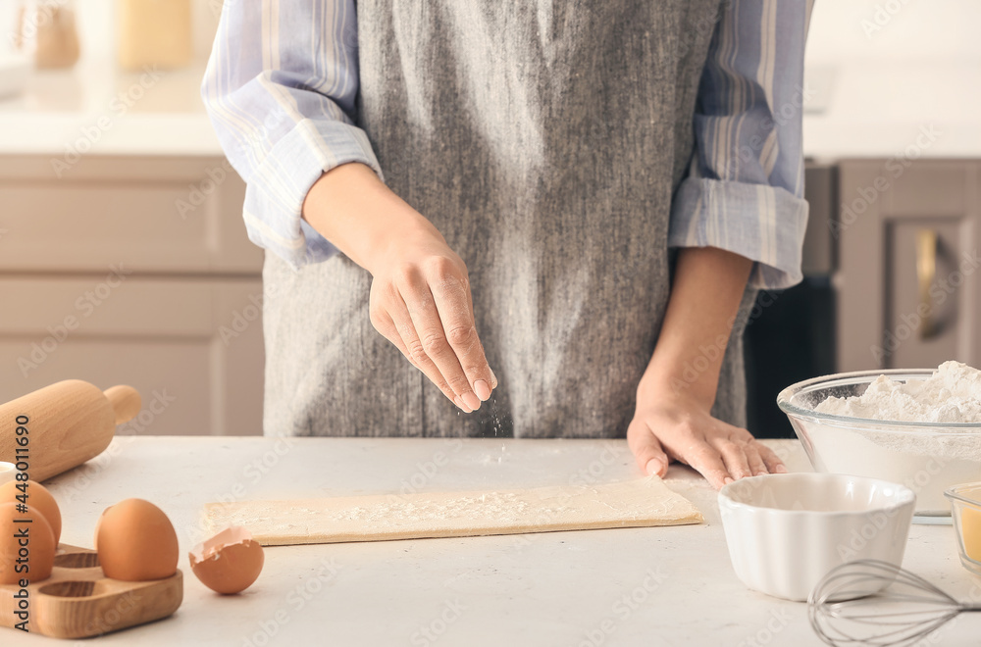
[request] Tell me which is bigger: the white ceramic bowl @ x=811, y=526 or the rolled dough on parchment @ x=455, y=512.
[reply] Setting the white ceramic bowl @ x=811, y=526 against the rolled dough on parchment @ x=455, y=512, the bigger one is the rolled dough on parchment.
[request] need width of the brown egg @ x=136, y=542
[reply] Measured across, the brown egg @ x=136, y=542 comes to 0.048 m.
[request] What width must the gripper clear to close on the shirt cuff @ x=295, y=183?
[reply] Measured across, the shirt cuff @ x=295, y=183 comes to 0.119 m.
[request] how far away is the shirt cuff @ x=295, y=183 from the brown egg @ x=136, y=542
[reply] The Euclidean distance from the brown egg @ x=136, y=542 to the shirt cuff @ x=295, y=183 measures 0.429 m.
